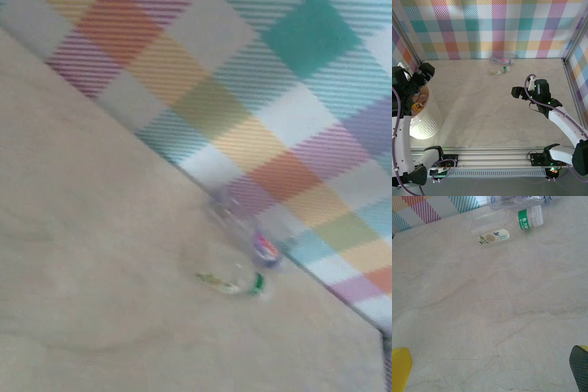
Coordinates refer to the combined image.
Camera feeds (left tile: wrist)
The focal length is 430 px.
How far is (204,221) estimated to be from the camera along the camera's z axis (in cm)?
72.7

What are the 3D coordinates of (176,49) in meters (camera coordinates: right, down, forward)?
(-0.026, -0.196, 0.575)

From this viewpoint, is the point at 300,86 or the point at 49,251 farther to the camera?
the point at 300,86

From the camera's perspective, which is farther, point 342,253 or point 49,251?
point 342,253

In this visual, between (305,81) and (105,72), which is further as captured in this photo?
(105,72)

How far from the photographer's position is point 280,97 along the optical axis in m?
0.604

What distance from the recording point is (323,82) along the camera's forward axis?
1.888ft

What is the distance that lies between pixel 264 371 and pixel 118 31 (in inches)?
21.72

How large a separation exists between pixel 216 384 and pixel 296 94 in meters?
0.417

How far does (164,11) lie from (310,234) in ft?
1.591

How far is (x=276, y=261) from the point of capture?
75.1 centimetres

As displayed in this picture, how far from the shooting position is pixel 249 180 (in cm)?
73.5

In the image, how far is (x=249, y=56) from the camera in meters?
0.565

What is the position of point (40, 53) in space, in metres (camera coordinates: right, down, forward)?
(-0.227, -0.207, 0.611)

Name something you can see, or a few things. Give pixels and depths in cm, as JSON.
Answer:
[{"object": "flower label", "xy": [231, 281], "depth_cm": 71.6}, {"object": "purple-blue label", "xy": [256, 241], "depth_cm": 72.8}]

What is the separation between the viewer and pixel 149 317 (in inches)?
22.47

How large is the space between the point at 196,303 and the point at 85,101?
1.125 feet

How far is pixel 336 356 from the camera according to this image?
84.8cm
